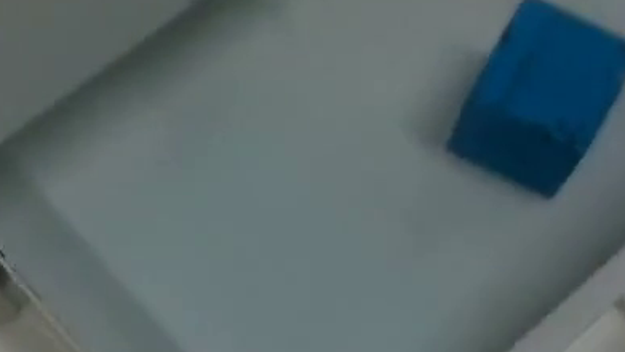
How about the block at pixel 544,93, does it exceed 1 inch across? Yes.
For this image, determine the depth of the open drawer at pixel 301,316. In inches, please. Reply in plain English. From the viewpoint of this photo, the open drawer at pixel 301,316 is 15.8 inches away.
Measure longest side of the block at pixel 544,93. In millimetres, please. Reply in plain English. The estimated length of the block at pixel 544,93 is 67 millimetres.
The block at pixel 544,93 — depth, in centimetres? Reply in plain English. Relative to the camera, the block at pixel 544,93 sits at a depth of 36.4 centimetres.
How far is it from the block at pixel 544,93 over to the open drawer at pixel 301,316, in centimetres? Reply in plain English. The straight-line distance between the block at pixel 544,93 and the open drawer at pixel 301,316 is 12.8 centimetres.
